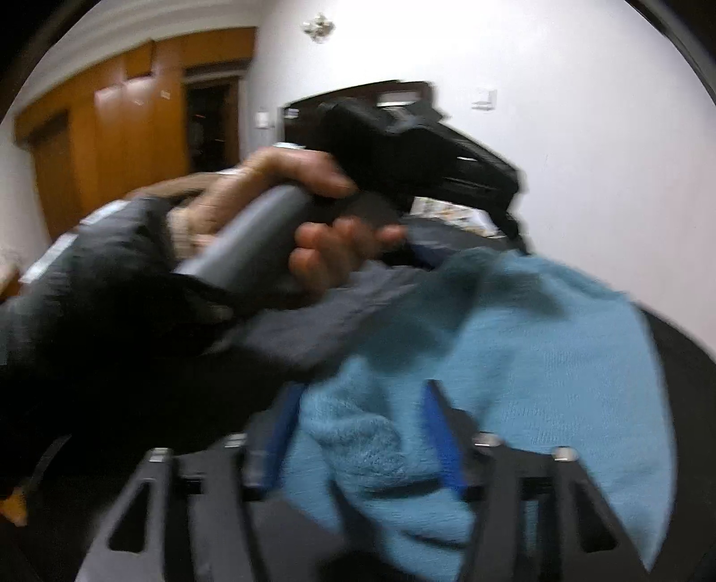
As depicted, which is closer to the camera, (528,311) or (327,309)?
(528,311)

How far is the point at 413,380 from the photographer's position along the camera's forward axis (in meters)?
0.15

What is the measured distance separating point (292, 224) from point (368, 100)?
1544 millimetres

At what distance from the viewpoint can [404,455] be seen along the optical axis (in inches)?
4.37

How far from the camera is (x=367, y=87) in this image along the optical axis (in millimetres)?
1128

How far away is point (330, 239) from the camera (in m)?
0.12

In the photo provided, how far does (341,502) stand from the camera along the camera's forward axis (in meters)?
0.11

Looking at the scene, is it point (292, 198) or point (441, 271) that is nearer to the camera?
point (292, 198)

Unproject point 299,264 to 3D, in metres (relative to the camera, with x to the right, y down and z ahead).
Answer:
(-0.027, -0.021, 0.116)

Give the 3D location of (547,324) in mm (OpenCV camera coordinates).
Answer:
(130, 8, 161)

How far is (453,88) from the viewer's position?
32.09 inches

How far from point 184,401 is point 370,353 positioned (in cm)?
13.4

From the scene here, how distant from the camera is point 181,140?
2199mm

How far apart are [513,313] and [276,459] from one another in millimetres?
171

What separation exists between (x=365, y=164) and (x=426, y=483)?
0.535 ft

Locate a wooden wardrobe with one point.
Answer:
(125, 112)

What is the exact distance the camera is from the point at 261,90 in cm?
218.6

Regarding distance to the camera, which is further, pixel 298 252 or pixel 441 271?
pixel 441 271
